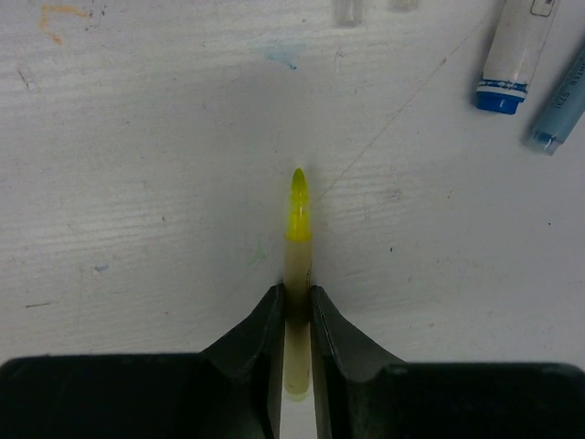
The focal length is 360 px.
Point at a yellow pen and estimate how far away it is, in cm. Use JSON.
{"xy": [297, 233], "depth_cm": 13.8}
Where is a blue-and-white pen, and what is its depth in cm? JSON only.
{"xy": [512, 55], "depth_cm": 11.5}
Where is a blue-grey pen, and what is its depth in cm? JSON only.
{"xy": [559, 105], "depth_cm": 12.6}
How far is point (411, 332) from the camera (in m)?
0.16
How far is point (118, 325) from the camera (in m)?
0.15
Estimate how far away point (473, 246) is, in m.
0.15
